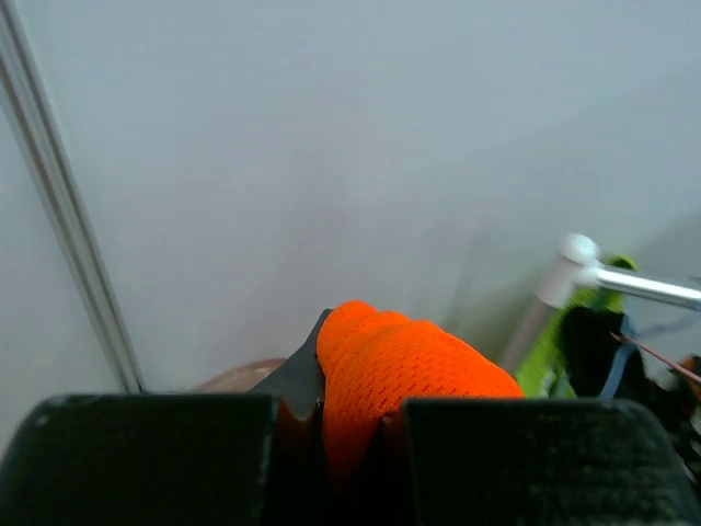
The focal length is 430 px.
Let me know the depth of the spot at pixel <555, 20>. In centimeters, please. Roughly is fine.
41 cm

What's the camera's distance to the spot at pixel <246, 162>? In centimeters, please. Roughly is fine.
51 cm

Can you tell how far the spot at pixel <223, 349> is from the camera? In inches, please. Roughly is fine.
29 in

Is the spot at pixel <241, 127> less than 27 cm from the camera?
nope

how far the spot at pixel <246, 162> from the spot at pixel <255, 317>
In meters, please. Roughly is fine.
0.26 m

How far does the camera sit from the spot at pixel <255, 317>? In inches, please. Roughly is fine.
27 in

